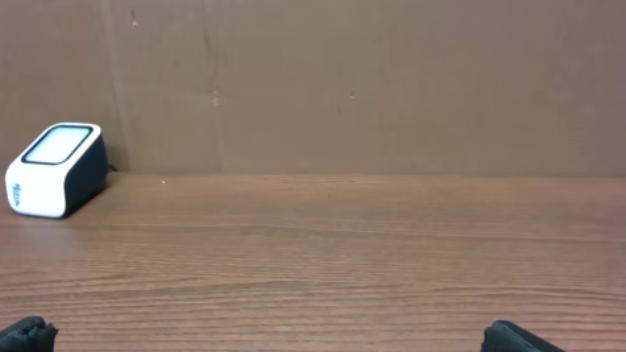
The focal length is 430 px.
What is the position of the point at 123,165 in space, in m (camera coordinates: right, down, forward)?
(-0.300, -0.017, 0.652)

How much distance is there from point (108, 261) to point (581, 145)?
627 mm

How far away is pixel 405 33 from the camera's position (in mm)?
562

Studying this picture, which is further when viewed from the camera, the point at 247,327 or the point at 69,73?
the point at 69,73

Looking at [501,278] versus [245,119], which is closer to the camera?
[501,278]

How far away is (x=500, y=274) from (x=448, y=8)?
32.8 cm

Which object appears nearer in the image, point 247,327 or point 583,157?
point 247,327

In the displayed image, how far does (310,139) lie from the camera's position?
62.4cm

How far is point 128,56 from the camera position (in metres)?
0.582

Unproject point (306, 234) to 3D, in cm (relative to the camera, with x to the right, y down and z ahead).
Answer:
(-0.9, 6.6, 48.6)

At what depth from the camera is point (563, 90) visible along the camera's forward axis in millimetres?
587

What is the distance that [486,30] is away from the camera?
55.8 cm

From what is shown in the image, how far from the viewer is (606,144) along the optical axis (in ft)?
2.020

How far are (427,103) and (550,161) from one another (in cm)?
19.7

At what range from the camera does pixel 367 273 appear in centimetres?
42.0

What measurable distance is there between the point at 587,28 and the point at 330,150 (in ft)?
1.156

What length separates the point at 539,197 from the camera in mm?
570

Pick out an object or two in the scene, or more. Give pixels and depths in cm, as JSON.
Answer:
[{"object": "scanner", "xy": [56, 169], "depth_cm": 50.3}, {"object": "worktop", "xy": [320, 277], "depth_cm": 41.5}]
